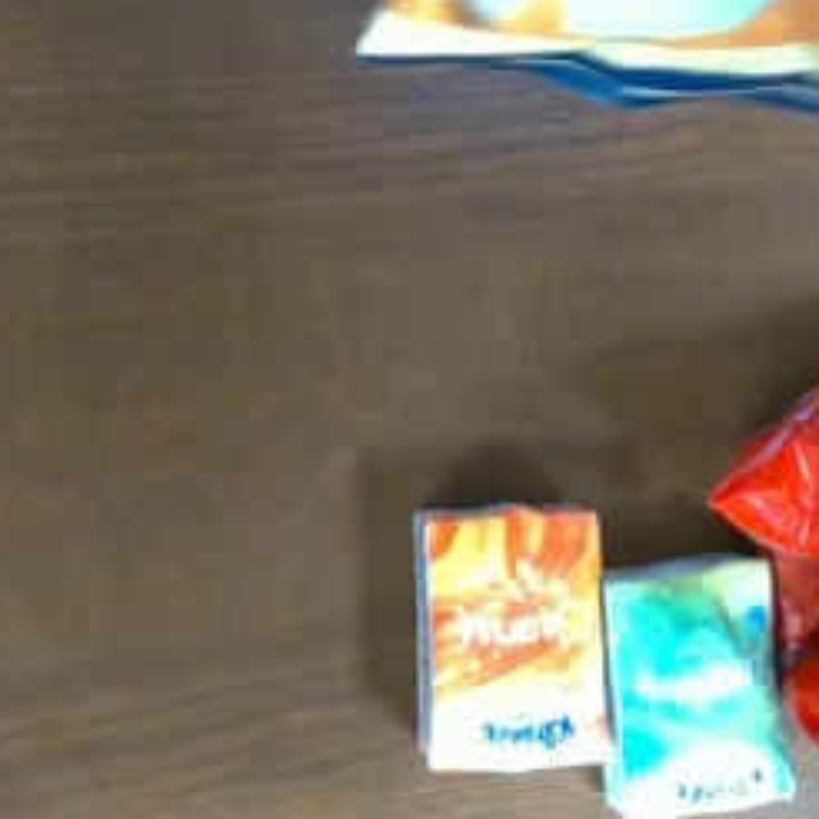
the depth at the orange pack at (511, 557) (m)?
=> about 0.309 metres
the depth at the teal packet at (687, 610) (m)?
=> about 0.316 metres
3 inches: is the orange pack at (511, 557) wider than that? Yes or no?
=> no
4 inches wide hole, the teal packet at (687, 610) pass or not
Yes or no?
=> yes
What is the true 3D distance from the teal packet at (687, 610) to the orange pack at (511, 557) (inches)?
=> about 2.2 inches
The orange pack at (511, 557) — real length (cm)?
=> about 7.6 centimetres
